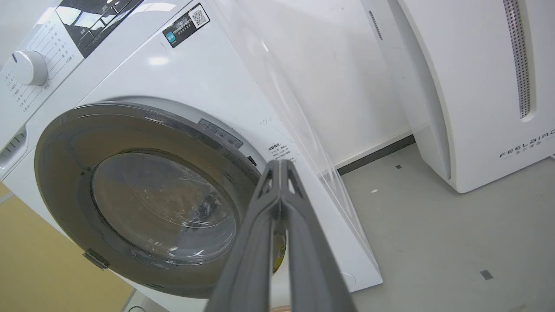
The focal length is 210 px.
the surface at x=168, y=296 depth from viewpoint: 60.2 cm
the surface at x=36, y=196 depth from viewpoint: 45.2 cm
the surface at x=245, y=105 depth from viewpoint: 32.6 cm
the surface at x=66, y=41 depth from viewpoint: 30.4 cm
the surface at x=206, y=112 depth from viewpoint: 33.6 cm
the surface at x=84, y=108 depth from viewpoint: 29.1 cm
